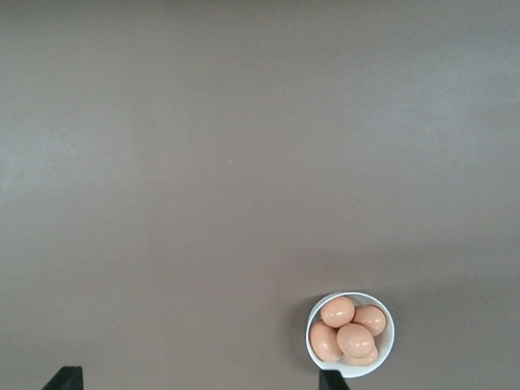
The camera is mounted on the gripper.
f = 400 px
### If this photo were cut into a left photo and a right photo, which one, right or left, would the light-brown egg at column 370, row 317 mostly fit into?
A) right
B) left
A) right

### Does the bowl at column 384, row 339 fall inside the right half of the frame?
A) yes
B) no
A) yes

